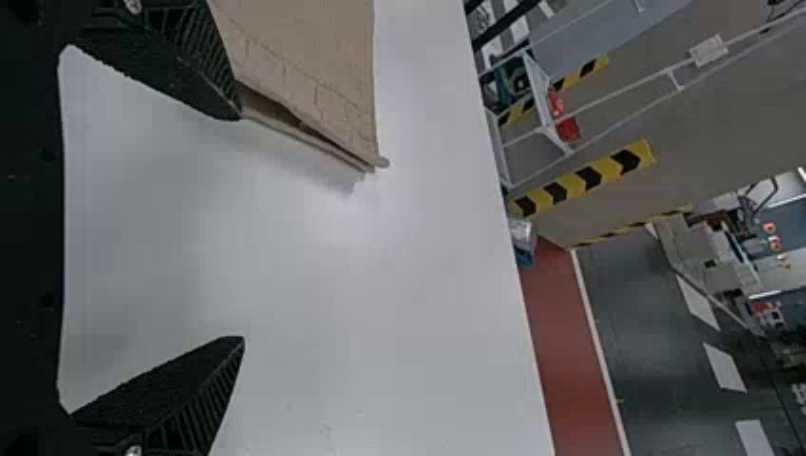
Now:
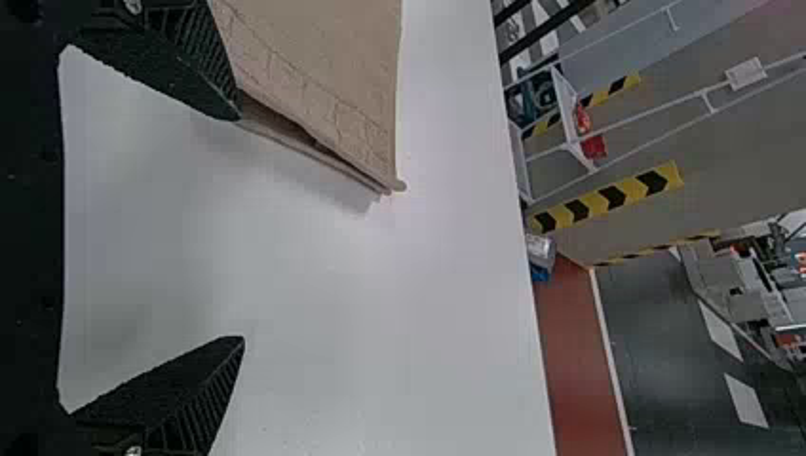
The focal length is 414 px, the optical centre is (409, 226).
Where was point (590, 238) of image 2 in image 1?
[569, 219]
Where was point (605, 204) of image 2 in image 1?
[582, 185]
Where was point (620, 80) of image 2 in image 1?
[590, 63]
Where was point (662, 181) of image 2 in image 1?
[635, 159]
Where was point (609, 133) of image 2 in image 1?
[581, 115]
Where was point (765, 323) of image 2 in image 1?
[739, 293]
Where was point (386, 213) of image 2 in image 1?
[372, 191]
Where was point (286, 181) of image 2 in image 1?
[273, 162]
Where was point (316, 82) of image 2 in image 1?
[296, 67]
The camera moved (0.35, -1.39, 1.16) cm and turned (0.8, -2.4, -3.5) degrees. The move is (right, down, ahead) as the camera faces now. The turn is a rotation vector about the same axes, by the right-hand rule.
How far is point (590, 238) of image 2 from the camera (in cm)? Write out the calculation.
Same point in image 1: (569, 219)
Lens distortion: small
Corrected for the turn = (569, 219) rotated by (-0.8, 2.4, 3.5) degrees = (589, 235)
Shift in y = 235 - 238 = -3 px, too small to triangulate
Estimated depth ≈ 245.7 cm
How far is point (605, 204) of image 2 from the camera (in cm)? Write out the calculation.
Same point in image 1: (582, 185)
Lens distortion: small
Corrected for the turn = (582, 185) rotated by (-0.8, 2.4, 3.5) degrees = (605, 201)
Shift in y = 201 - 204 = -3 px, too small to triangulate
Estimated depth ≈ 213.9 cm
